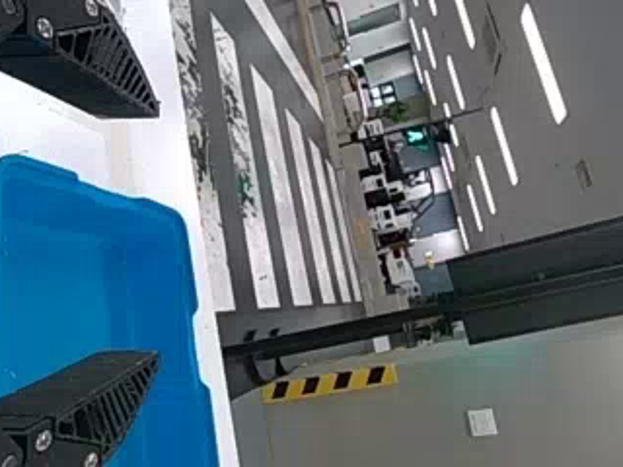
How much farther the spot at <431, 107> is than the spot at <298, 288> from the camera: 3.33 m.
The camera is separated from the spot at <252, 283> by 2.75 m.
In camera coordinates, the spot at <302, 232> has a depth of 4.19 m.
The estimated depth of the spot at <386, 423> from the camera is 2.27 m.
Measured from the camera, the spot at <586, 127> is 3.70 m away.
Relative to the camera, the spot at <240, 333> sits at a depth of 2.43 m.
